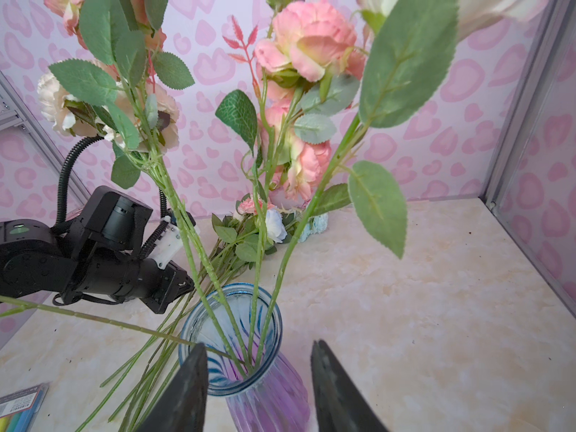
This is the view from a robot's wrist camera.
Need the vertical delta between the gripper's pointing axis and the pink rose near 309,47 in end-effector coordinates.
Up by 4.2 inches.
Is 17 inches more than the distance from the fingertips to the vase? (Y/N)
Y.
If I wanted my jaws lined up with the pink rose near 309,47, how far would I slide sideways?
Right by 1.3 inches.
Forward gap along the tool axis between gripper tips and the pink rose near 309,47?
Roughly 4.2 inches.
